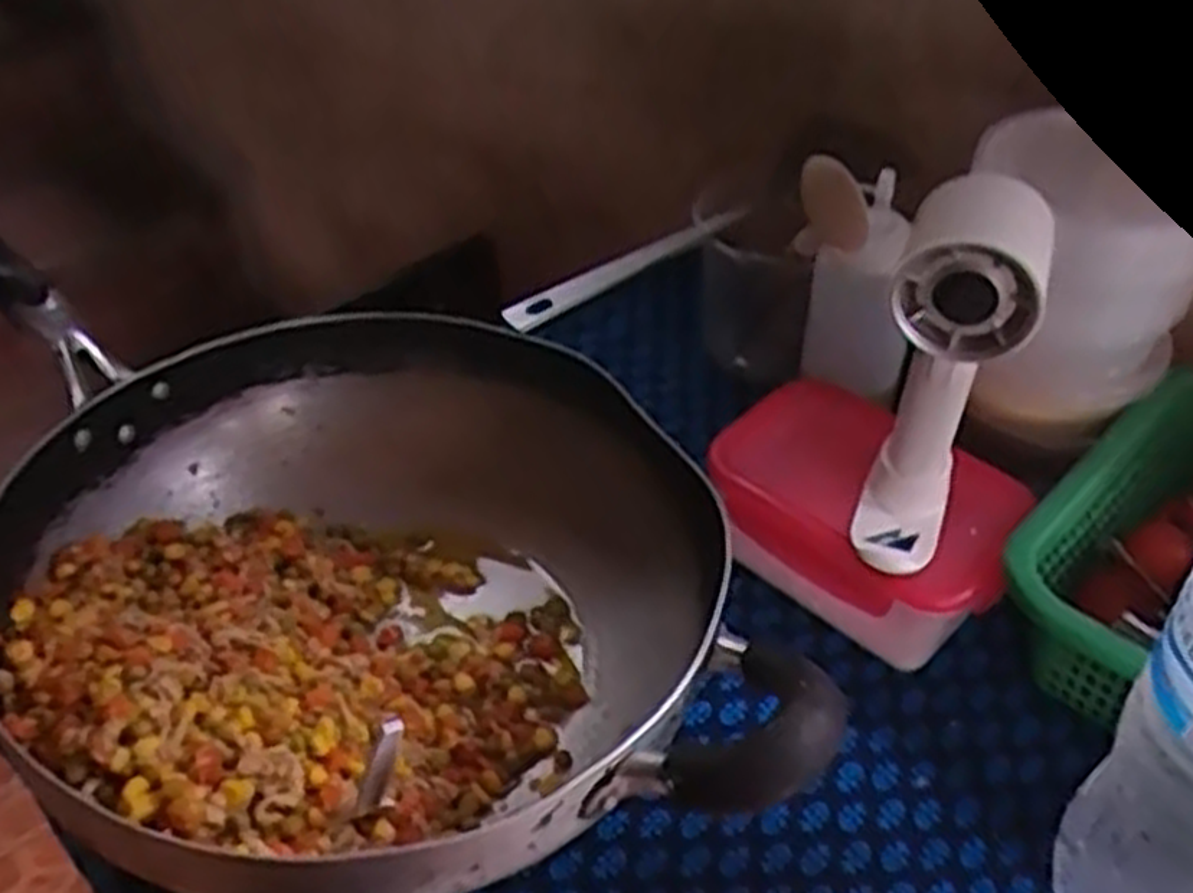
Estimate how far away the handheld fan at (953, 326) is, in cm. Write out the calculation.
Edge pixels: (999, 173), (898, 576)
Physical size ~ 18.5 cm
Apparent size = sqrt((999 - 898)**2 + (576 - 173)**2) = 415 px
Focal length ~ 1110 px
Depth = focal length * physical size / apparent size = 1110 * 18.5 / 415 = 49.5 cm
